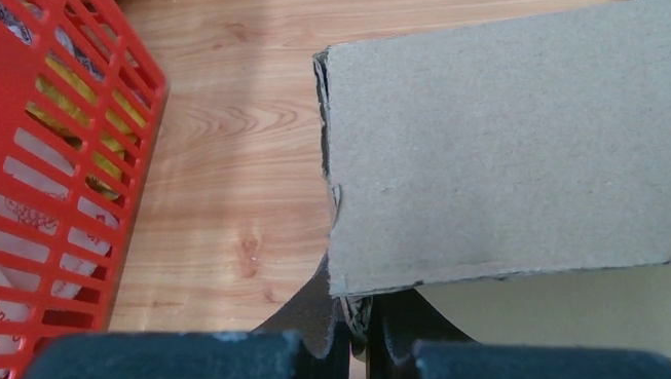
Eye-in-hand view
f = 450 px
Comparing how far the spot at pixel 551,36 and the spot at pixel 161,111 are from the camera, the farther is the spot at pixel 161,111.
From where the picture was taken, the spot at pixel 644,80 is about 7.8 centimetres away.
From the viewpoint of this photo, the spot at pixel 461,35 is 9.2 centimetres away.
